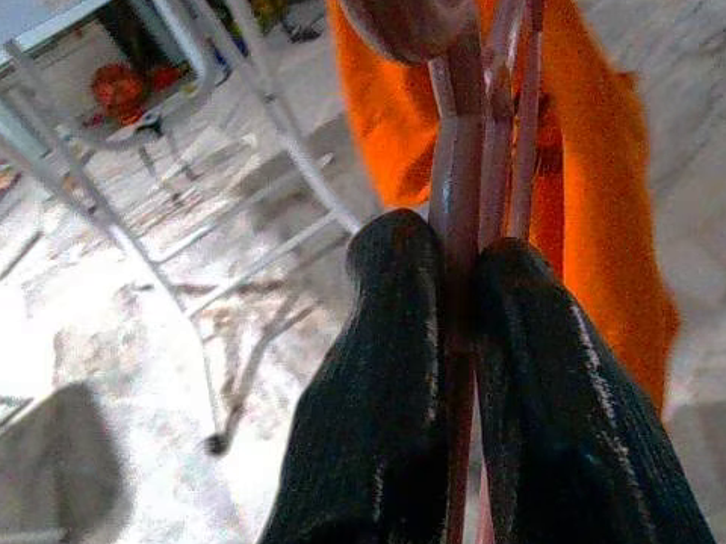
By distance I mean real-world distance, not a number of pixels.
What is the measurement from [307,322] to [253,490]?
1.084ft

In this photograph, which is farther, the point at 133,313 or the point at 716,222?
the point at 133,313

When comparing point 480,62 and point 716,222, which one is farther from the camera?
point 716,222

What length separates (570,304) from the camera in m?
0.075

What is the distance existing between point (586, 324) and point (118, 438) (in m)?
1.274

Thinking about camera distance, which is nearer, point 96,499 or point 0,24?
point 0,24

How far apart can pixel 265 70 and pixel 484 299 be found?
3.513 feet

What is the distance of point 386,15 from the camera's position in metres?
0.068

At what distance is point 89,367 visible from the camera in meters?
1.399

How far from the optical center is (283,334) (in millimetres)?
1214

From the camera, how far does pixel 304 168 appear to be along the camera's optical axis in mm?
1164

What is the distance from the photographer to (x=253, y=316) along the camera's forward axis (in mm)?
1284

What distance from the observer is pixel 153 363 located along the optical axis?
1.317 meters

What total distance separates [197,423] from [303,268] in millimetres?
376

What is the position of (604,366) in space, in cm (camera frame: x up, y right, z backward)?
(-1.0, 2.7, -6.6)

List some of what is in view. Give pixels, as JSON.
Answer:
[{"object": "thin pink hanger", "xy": [454, 171]}]

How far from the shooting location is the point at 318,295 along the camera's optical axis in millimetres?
1247

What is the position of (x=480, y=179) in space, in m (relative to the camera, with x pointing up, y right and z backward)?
(0.016, 0.020, -0.102)
